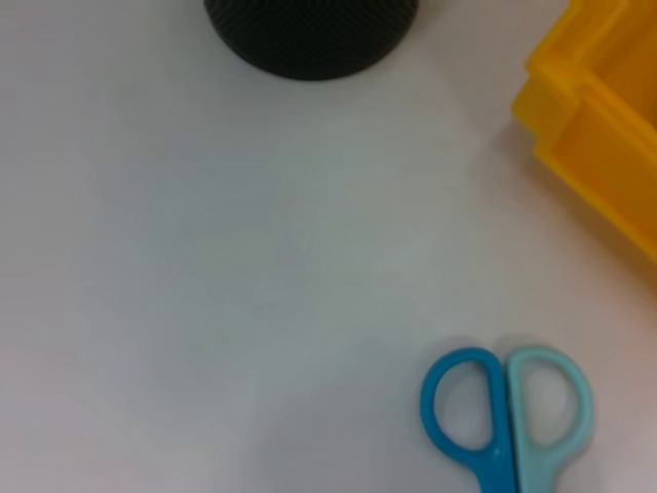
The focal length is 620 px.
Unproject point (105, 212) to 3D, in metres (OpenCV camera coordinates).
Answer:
(-0.077, -0.012, 0.209)

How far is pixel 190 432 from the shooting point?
7.64 inches

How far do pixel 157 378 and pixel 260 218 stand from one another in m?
0.061

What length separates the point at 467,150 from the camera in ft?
0.713

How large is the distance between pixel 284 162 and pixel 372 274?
0.049 m

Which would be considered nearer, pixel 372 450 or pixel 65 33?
pixel 372 450

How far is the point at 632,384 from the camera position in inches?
7.91

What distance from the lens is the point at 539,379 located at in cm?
20.0

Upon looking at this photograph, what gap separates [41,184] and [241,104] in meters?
0.072

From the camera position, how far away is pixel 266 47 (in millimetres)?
209

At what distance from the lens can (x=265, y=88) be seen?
220mm

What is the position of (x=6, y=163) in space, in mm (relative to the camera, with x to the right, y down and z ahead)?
(-111, -29, 211)

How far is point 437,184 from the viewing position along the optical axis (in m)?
0.214

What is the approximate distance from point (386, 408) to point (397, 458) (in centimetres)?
1.5

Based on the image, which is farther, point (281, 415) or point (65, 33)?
point (65, 33)

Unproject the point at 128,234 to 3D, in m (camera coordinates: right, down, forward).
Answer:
(-0.069, -0.005, 0.207)

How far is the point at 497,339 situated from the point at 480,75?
0.308 feet

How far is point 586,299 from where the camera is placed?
0.679 ft

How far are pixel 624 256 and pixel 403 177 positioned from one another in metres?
0.078

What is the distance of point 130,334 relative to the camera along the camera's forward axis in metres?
0.200
